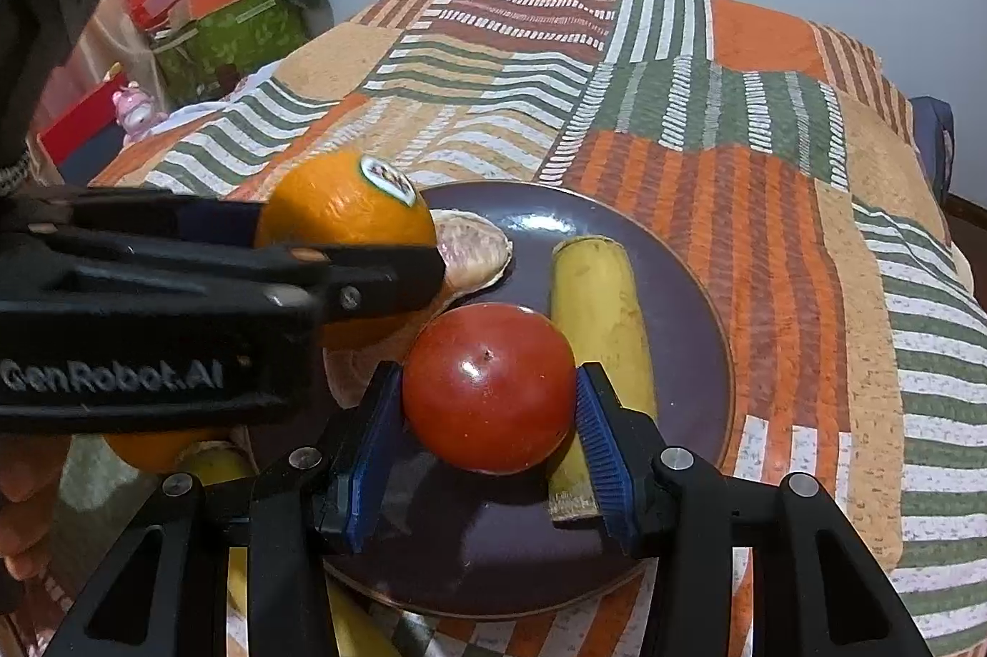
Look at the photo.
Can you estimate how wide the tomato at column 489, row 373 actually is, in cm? Around 4 cm, I'd say.
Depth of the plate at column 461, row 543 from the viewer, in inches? 5 in or so.
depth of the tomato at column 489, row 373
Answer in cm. It's about 10 cm away.
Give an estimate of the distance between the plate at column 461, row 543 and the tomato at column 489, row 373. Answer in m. Just about 0.07 m.
